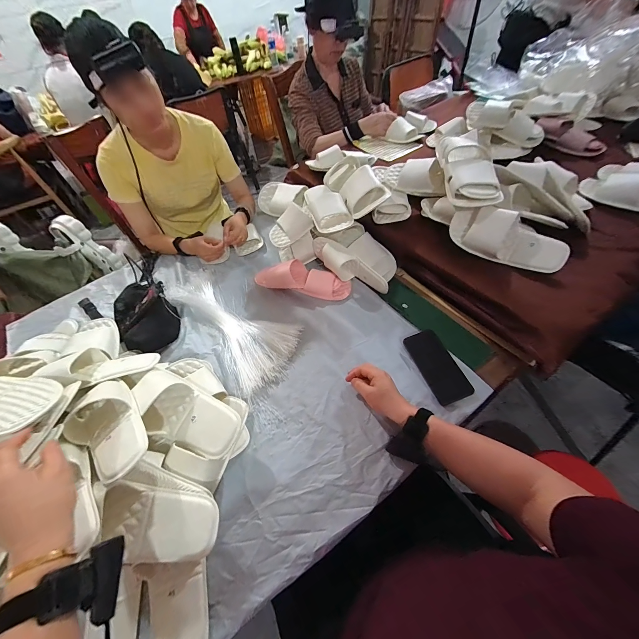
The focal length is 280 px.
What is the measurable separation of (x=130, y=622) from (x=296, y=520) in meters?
0.269

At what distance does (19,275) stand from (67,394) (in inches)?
42.18

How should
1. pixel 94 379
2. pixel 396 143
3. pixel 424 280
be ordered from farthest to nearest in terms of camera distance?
pixel 396 143 → pixel 424 280 → pixel 94 379

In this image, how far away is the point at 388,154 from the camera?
1002 mm

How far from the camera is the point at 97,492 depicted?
401mm

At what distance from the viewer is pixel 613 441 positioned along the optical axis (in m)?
1.071

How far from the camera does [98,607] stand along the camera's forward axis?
0.293 m

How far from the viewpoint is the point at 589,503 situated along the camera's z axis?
32.1cm

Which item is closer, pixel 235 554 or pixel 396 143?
pixel 235 554

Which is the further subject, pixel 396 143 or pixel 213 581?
pixel 396 143

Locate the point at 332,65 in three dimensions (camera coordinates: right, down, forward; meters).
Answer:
(0.050, -0.977, 1.088)

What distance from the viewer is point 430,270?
2.309 ft

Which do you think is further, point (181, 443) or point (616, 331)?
point (616, 331)

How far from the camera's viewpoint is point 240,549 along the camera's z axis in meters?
0.459

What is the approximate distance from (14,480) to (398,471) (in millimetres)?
518

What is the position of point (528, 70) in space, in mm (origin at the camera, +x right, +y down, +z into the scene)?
(840, -1003, 1135)

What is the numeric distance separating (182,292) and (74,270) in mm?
630

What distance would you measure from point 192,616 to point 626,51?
1.758 m

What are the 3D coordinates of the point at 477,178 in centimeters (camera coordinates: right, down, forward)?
(38.2, -34.1, 68.4)

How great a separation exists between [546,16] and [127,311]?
1.979 meters

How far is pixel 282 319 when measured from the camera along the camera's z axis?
73.0 cm

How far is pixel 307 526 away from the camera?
0.473 metres

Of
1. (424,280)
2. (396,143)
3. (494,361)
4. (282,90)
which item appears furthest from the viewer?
(282,90)
